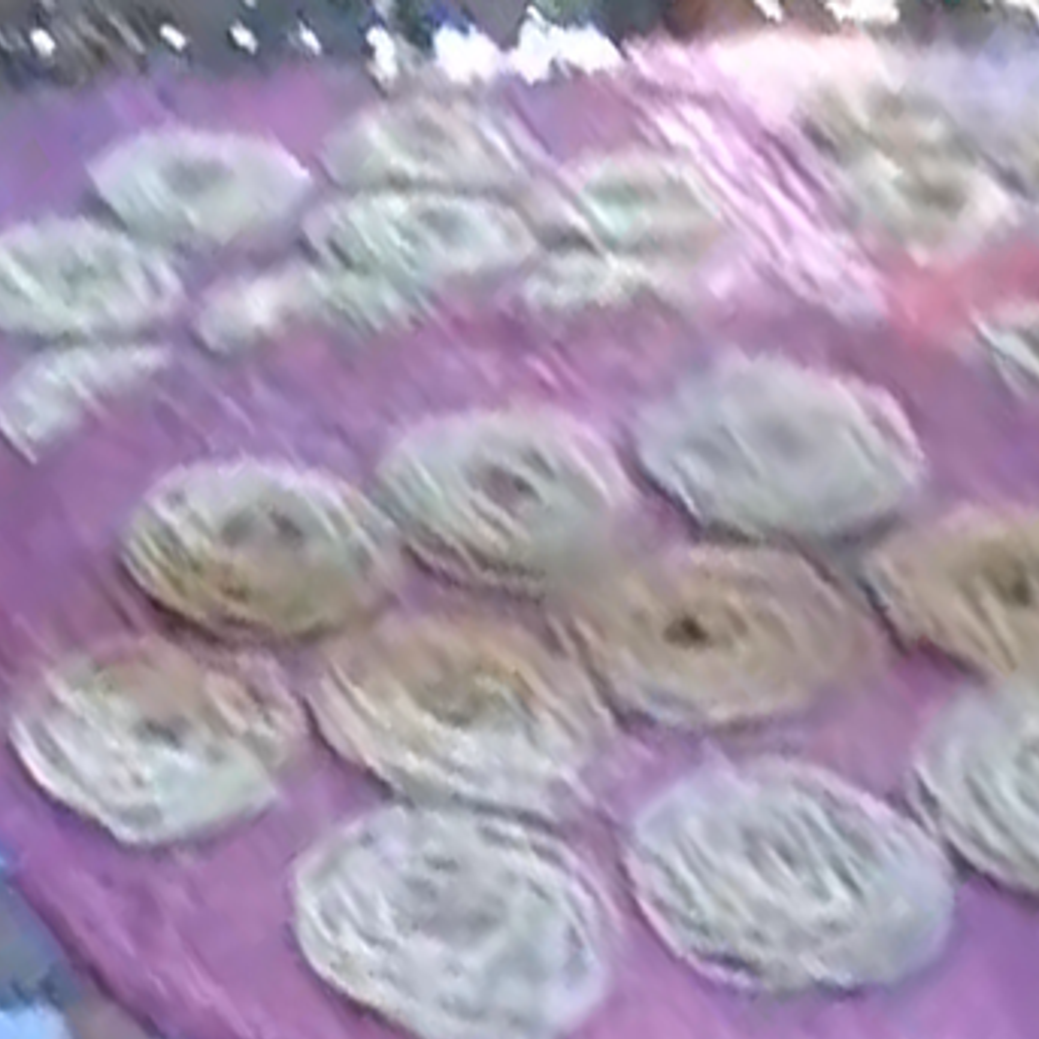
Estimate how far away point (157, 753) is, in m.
0.569
